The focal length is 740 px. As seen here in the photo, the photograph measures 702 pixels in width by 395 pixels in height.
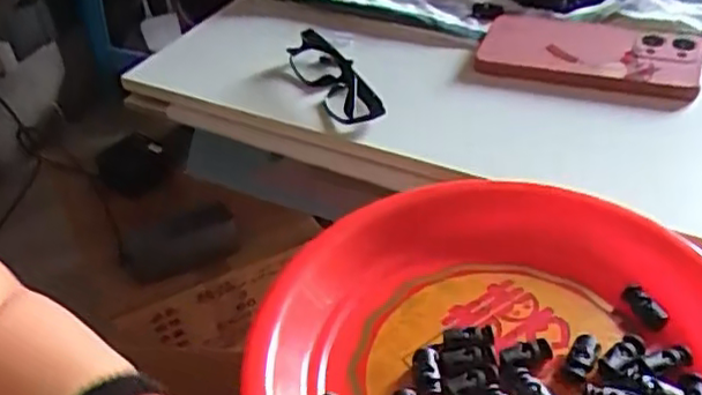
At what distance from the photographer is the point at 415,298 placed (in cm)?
43.3

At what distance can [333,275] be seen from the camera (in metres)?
0.437

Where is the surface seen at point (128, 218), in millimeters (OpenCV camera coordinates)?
(-311, 30, 1033)

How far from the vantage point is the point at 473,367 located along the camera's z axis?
0.379 m

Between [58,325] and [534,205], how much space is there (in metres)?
0.279

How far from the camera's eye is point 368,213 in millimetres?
456

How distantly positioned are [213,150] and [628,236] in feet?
1.324

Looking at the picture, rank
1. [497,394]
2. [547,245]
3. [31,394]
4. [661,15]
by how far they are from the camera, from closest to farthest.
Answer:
[31,394]
[497,394]
[547,245]
[661,15]

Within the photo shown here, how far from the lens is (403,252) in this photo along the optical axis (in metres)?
0.455

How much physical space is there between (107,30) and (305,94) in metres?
1.022

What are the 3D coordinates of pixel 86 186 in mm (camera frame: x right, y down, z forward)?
(-343, -14, 954)

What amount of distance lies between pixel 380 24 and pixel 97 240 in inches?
19.64

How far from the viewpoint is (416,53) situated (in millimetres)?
645

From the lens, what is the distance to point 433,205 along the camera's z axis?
0.460m

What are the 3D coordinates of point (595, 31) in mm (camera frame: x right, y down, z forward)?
(207, -140, 624)

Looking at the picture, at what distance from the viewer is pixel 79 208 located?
0.959 meters

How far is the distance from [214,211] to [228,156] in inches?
10.29

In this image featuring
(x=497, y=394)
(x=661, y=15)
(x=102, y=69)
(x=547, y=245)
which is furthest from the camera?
(x=102, y=69)

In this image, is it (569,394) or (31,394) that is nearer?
(31,394)

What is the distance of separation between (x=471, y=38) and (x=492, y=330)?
302 millimetres

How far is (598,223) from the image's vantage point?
43.5 centimetres

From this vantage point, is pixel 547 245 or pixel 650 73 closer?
pixel 547 245
